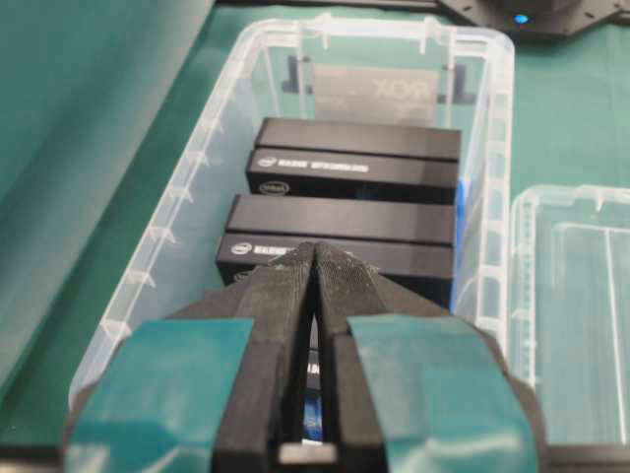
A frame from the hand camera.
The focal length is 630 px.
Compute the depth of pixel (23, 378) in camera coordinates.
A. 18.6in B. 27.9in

A

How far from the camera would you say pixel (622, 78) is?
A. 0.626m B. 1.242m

A

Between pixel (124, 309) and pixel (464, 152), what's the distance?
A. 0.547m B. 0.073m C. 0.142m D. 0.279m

D

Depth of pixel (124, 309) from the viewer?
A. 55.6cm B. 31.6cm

B

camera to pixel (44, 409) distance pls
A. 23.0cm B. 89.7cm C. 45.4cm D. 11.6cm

C

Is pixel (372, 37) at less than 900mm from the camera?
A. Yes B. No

A

